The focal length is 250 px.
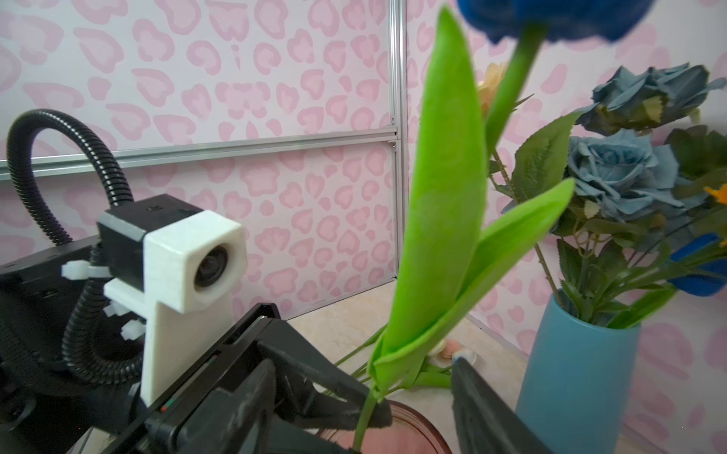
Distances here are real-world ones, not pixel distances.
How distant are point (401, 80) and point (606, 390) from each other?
2.186 ft

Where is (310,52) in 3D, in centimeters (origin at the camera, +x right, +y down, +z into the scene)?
(-11.8, -37.7, 58.2)

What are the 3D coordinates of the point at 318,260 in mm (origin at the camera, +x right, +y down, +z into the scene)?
(-123, 85, 723)

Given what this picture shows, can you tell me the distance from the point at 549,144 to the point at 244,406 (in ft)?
0.882

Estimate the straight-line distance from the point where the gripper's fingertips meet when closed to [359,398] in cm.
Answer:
4.0

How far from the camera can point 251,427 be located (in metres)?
0.075

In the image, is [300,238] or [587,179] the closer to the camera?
[587,179]

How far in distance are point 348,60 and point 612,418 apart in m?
0.731

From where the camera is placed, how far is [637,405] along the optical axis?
36.0 centimetres

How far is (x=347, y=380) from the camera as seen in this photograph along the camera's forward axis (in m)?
0.128

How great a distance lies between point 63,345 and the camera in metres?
0.132

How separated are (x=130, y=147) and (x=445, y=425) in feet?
2.364

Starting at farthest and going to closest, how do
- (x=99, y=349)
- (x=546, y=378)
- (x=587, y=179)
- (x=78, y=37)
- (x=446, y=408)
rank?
(x=78, y=37), (x=446, y=408), (x=546, y=378), (x=587, y=179), (x=99, y=349)

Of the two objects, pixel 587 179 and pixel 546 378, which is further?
pixel 546 378

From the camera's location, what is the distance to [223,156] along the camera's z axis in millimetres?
525

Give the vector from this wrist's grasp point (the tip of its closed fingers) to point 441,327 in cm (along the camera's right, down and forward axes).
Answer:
(2.7, -2.0, -1.1)

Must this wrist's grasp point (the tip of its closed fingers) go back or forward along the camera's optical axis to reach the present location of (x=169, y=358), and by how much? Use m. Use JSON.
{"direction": "forward", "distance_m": 0.021}

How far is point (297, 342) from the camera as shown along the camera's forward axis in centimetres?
14.4

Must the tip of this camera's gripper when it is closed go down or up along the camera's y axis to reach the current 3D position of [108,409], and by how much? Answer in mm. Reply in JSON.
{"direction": "down", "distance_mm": 46}

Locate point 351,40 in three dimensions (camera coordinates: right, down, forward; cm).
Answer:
(-2.5, -42.4, 61.2)

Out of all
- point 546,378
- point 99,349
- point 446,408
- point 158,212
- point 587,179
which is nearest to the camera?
point 158,212

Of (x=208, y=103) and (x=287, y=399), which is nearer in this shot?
(x=287, y=399)

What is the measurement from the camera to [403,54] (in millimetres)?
640

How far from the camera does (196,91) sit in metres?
0.514

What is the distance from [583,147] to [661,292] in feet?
0.451

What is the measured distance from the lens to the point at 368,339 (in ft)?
1.810

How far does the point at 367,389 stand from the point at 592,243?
1.026 feet
